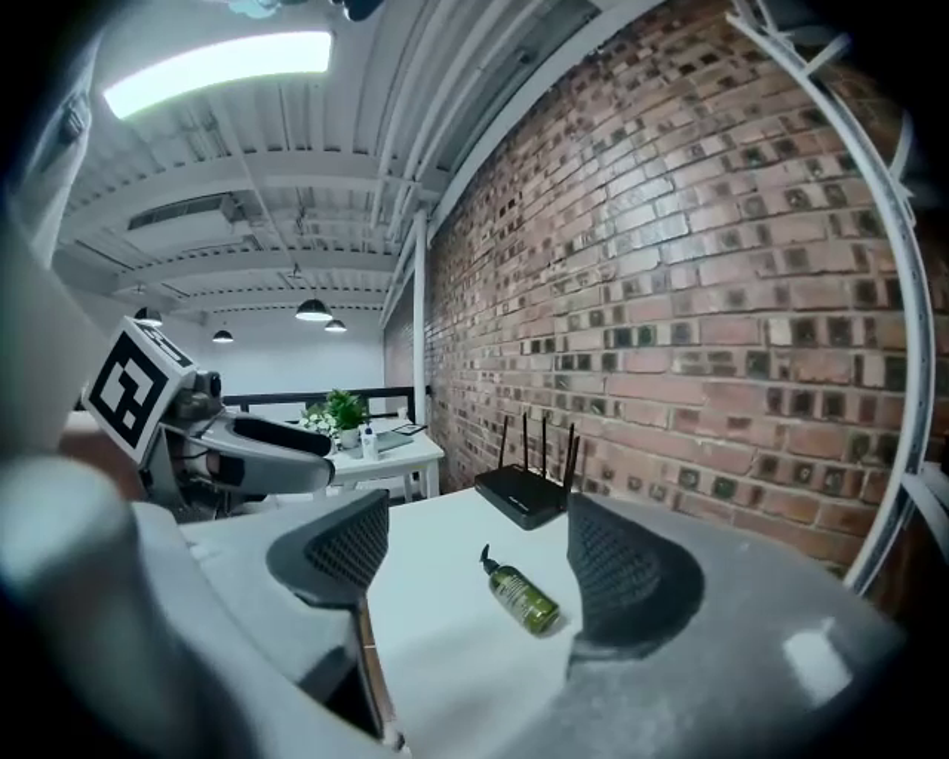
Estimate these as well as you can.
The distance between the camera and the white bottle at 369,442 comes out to 84.3 centimetres.
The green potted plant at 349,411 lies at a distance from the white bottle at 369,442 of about 22.5 centimetres.
